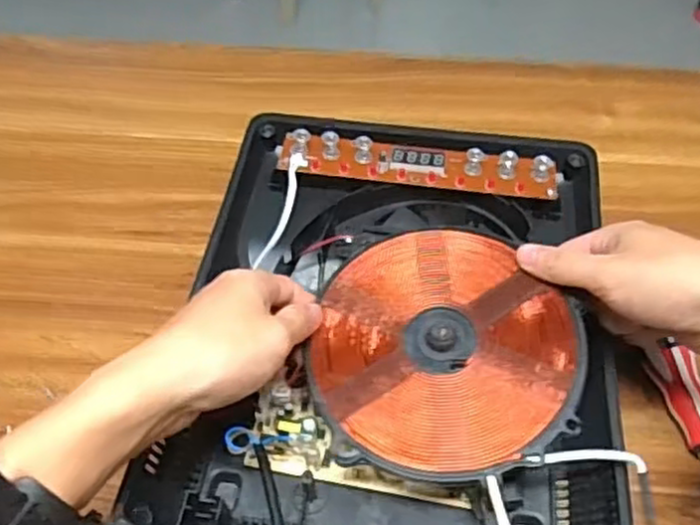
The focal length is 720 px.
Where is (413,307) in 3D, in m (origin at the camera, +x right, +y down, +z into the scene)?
(0.038, 0.027, 0.431)

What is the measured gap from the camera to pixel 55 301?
1.787ft

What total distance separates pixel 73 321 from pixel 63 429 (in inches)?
9.52

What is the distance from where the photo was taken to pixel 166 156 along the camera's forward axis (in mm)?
648

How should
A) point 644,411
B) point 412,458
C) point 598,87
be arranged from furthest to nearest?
1. point 598,87
2. point 644,411
3. point 412,458

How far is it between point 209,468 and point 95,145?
346 millimetres

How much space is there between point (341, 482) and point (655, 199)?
0.371m

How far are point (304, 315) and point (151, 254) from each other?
0.710 feet

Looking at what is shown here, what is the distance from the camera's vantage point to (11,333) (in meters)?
0.522

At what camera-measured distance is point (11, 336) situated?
0.520 m

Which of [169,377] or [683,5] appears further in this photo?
[683,5]

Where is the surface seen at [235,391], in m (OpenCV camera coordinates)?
(-0.056, 0.063, 0.352)

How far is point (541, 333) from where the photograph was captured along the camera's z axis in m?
0.409

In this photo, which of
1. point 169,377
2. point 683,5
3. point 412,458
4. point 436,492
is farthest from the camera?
point 683,5

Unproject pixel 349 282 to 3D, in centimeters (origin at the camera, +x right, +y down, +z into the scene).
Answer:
(0.0, 1.3, 44.5)

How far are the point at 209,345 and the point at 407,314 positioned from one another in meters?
0.132

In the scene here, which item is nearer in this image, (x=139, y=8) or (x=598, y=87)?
(x=598, y=87)

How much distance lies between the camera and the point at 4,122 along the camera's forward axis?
641 millimetres

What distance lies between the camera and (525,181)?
1.788ft

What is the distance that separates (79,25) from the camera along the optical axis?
2329mm

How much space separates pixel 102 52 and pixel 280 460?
1.568 ft

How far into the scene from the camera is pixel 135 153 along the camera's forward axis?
647 millimetres

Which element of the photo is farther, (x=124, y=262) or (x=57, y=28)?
(x=57, y=28)
